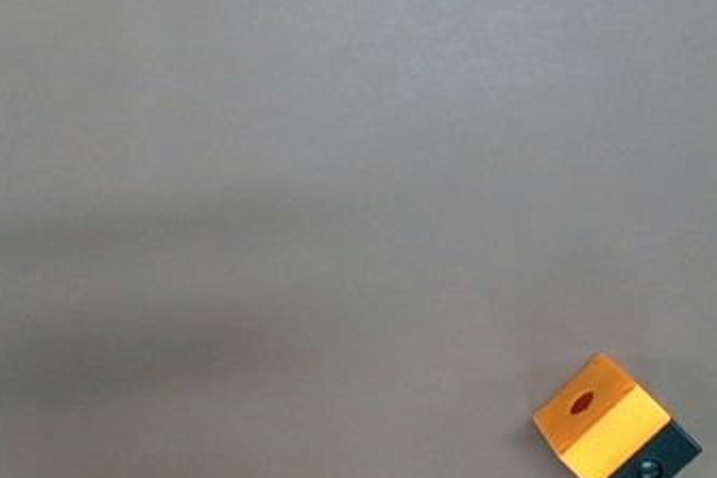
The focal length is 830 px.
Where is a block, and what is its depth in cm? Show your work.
Pixel: (607, 429)
Edges: (574, 473), (655, 397)
Span in the image = √((655 − 574)² + (473 − 397)²) = 111 px
Real span ≈ 7.3 cm
Depth = focal length × real span / span in the image = 830 × 7.3 / 111 = 54.6 cm
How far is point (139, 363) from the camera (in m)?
0.62
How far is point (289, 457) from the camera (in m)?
0.63
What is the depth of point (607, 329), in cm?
60.6
